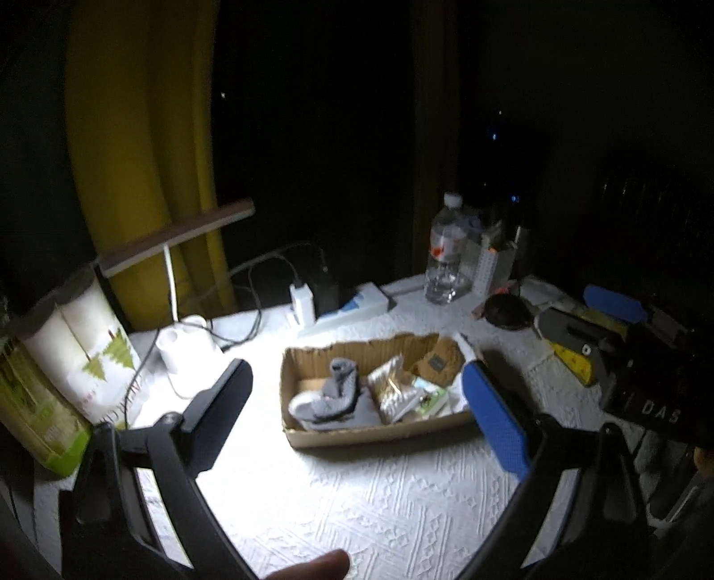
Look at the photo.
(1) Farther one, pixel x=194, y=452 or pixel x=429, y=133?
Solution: pixel x=429, y=133
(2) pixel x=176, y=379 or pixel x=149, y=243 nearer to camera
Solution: pixel x=149, y=243
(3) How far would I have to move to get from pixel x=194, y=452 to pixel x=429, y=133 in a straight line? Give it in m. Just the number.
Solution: 1.058
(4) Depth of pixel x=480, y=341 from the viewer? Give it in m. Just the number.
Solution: 0.457
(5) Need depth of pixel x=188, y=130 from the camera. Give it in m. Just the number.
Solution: 0.359
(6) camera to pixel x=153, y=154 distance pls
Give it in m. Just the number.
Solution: 0.338
